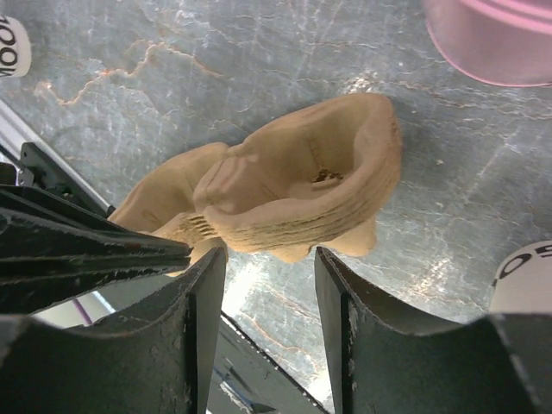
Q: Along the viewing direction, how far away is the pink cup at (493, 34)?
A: 6.8 in
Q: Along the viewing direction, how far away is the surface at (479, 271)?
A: 8.1 in
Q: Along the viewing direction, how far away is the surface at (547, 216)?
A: 7.2 in
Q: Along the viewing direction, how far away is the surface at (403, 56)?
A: 7.8 in
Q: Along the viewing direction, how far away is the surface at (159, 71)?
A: 11.3 in
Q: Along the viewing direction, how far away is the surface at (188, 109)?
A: 11.1 in
